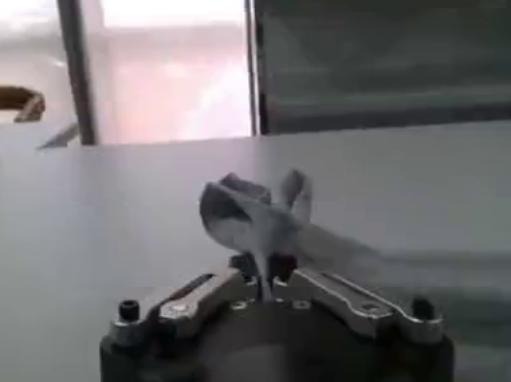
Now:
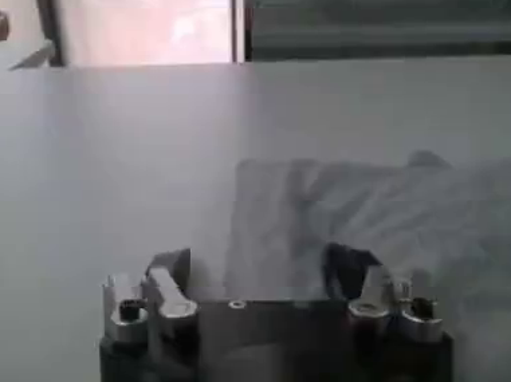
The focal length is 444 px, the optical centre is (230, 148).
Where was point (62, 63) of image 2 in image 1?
[92, 135]
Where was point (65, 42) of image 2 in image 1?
[95, 115]
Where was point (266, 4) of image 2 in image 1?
[281, 76]
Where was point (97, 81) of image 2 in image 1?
[115, 158]
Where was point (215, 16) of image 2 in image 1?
[235, 87]
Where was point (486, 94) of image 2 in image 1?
[476, 163]
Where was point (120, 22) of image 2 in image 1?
[146, 95]
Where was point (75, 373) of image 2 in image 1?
out of view
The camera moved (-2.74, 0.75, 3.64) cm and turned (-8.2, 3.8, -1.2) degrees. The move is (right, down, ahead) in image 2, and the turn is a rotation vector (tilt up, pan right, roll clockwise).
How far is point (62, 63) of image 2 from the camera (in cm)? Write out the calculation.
In image 1: (92, 135)
Lens distortion: small
Corrected for the turn = (92, 135) rotated by (8.2, -3.8, 1.2) degrees = (58, 66)
Shift in x = 58 - 62 = -4 px, too small to triangulate
Depth by eye ≈ 176.9 cm
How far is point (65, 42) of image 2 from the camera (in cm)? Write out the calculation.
In image 1: (95, 115)
Lens distortion: small
Corrected for the turn = (95, 115) rotated by (8.2, -3.8, 1.2) degrees = (60, 45)
Shift in x = 60 - 65 = -5 px, too small to triangulate
Depth by eye ≈ 173.2 cm
